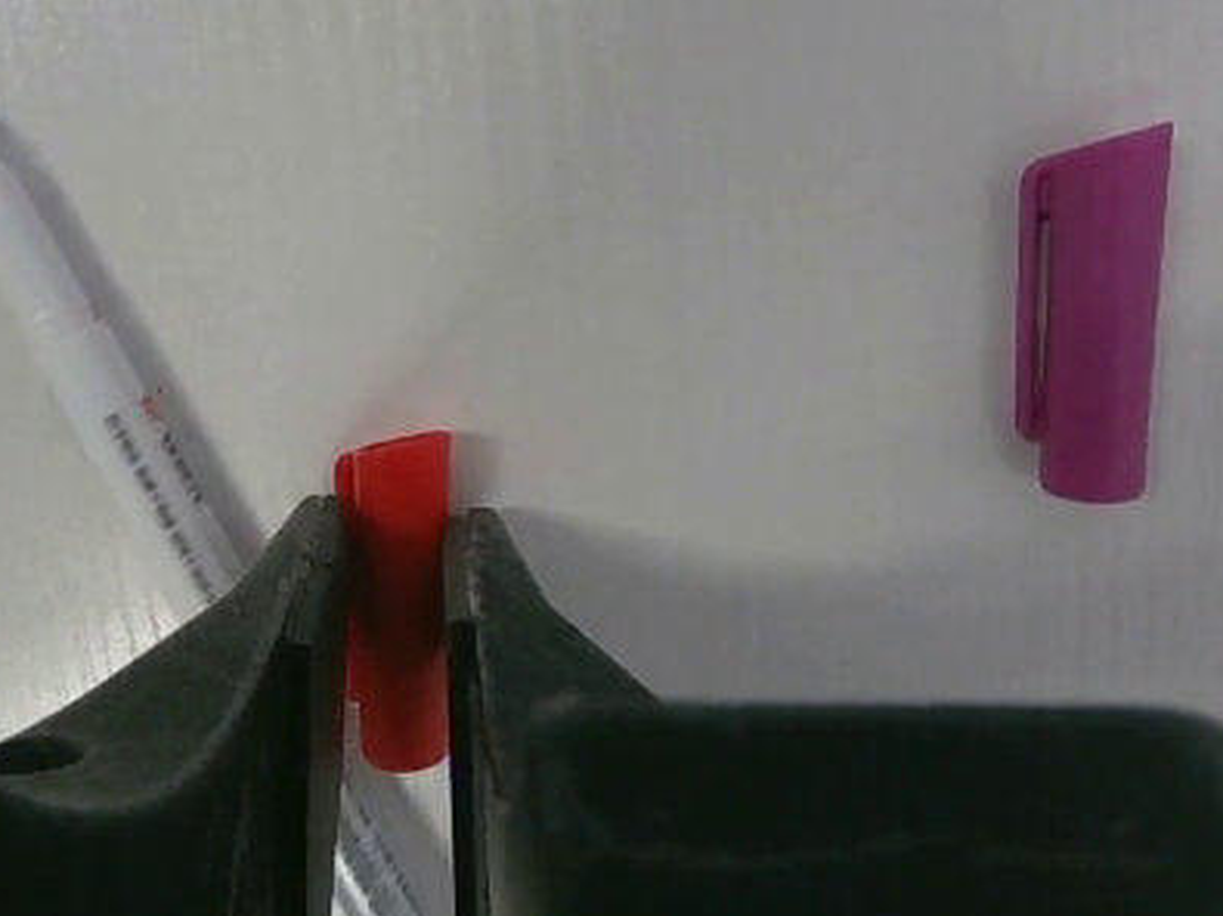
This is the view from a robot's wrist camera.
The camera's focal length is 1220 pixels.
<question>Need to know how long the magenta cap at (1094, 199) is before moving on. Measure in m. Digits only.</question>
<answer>0.040</answer>
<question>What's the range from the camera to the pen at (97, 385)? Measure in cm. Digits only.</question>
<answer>15.0</answer>
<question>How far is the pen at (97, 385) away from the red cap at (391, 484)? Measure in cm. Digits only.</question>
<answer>3.9</answer>
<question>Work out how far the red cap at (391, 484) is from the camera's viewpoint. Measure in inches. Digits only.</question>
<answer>5.6</answer>
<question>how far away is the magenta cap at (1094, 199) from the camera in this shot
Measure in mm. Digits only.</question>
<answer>131</answer>
